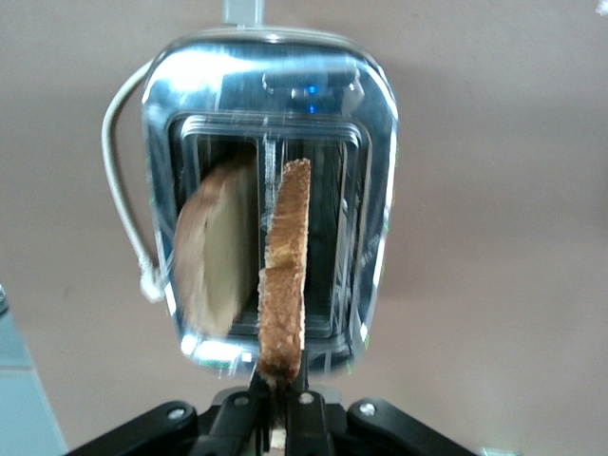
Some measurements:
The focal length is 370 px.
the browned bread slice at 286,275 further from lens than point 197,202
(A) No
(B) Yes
A

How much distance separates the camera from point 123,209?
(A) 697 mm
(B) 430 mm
B

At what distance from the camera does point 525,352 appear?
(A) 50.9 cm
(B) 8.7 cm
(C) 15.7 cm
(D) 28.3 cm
A

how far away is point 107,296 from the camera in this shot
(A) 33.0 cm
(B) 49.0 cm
B

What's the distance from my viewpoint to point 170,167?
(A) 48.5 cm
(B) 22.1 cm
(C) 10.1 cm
B

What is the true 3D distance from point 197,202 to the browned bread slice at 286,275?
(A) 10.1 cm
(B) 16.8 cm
A

